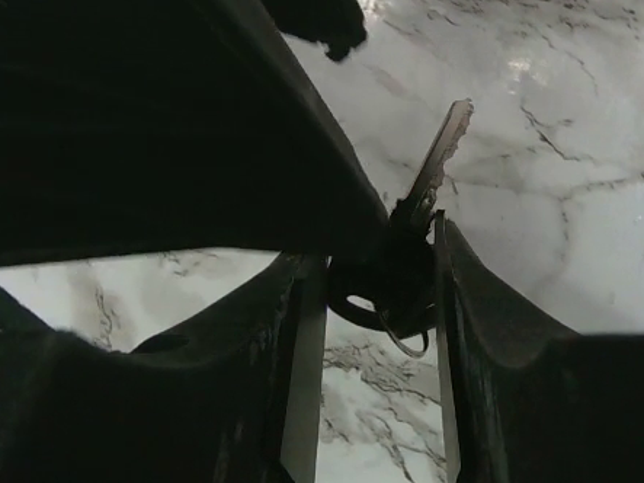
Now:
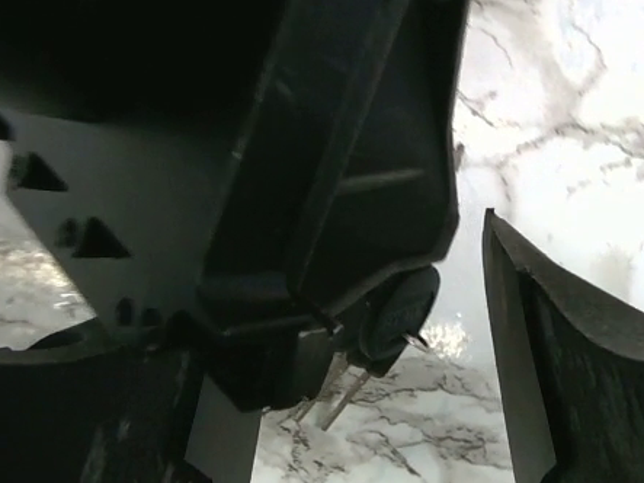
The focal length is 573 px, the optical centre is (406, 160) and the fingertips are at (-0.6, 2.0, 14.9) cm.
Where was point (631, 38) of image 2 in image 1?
out of view
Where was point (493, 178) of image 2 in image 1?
[552, 210]
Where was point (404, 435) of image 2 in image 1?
[407, 437]
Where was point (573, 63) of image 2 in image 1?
out of view
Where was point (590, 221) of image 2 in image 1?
out of view
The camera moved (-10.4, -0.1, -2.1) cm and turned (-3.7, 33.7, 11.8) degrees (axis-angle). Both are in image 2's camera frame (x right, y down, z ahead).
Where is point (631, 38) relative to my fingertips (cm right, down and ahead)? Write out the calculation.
In image 1: out of view, so can't triangulate
Estimated depth ≈ 24.3 cm
Right of the camera = (x - centre x) × depth / focal length = (631 - 406) × 24.3 / 573 = 9.5 cm
Down from the camera = (y - centre y) × depth / focal length = (38 - 160) × 24.3 / 573 = -5.2 cm
From the fingertips = (right, down, depth) - fingertips = (9.5, -5.2, 24.3) - (-0.6, 2.0, 14.9) = (10.1, -7.2, 9.4) cm
Between the fingers? no
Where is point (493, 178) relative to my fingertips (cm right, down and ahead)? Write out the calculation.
In image 1: (552, 210)
Lens distortion: small
Corrected for the turn = (552, 210) rotated by (3.7, -33.7, -11.8) degrees = (210, 177)
Shift in x = 210 - 493 = -283 px
Pixels from centre = 210 - 406 = -196 px
Depth = (focal length × move right - pixels from centre × move ahead) / shift = (573 × (-10.4) - (-196) × (-2.1)) / (-283) = (-5959.2 - 411.6) / (-283) = -6370.8 / (-283) = 22.5 cm
Right of the camera = (x - centre x) × depth / focal length = (493 - 406) × 22.5 / 573 = 3.4 cm
Down from the camera = (y - centre y) × depth / focal length = (178 - 160) × 22.5 / 573 = 0.7 cm
From the fingertips = (right, down, depth) - fingertips = (3.4, 0.7, 22.5) - (-0.6, 2.0, 14.9) = (4.0, -1.3, 7.6) cm
Between the fingers? no
